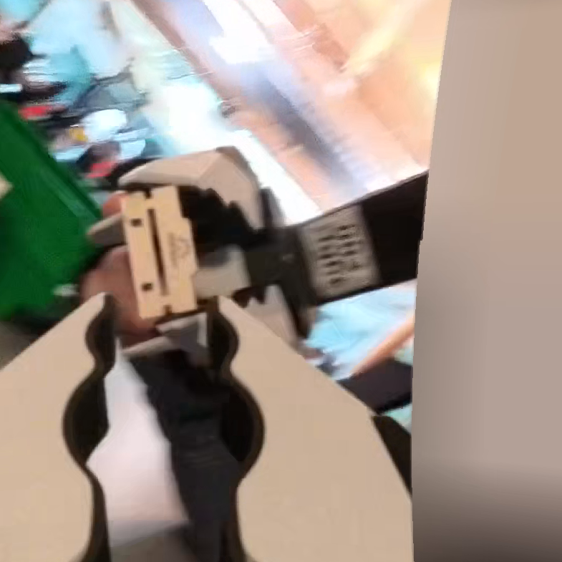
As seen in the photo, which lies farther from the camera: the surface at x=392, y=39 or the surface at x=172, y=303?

the surface at x=392, y=39

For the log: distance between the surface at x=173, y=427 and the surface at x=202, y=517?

approximately 6.9 centimetres

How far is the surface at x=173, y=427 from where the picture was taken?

approximately 33.1 centimetres

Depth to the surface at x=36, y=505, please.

approximately 7.0 centimetres

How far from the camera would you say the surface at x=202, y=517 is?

approximately 35.0 centimetres

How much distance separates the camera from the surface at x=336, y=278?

approximately 29.9 centimetres

